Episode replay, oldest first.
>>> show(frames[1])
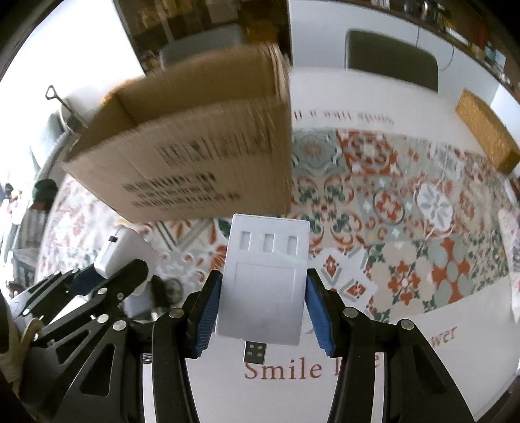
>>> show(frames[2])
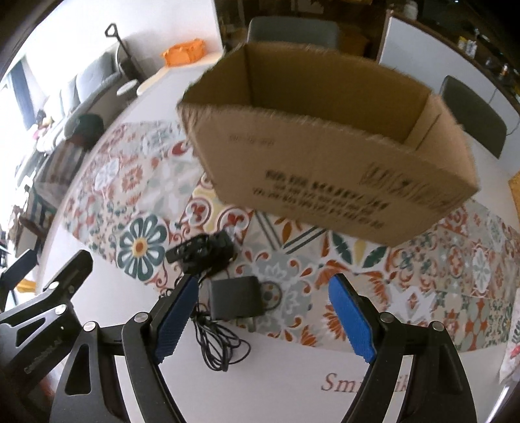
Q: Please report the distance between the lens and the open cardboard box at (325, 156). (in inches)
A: 4.8 in
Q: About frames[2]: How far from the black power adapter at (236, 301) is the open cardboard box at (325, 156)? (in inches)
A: 5.9 in
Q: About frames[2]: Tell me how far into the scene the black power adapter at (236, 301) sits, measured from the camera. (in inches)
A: 7.2 in
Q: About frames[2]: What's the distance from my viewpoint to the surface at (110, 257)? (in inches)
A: 9.3 in
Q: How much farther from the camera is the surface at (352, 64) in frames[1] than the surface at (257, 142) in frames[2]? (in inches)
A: 10.3 in
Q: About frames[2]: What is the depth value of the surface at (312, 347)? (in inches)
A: 7.2 in
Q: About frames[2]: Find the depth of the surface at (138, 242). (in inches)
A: 9.5 in
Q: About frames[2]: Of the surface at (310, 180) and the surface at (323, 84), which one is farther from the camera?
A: the surface at (323, 84)
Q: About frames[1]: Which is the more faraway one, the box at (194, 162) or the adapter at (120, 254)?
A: the box
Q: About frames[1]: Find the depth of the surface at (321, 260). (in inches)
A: 8.3 in
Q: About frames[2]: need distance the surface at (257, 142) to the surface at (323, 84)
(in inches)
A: 5.8 in
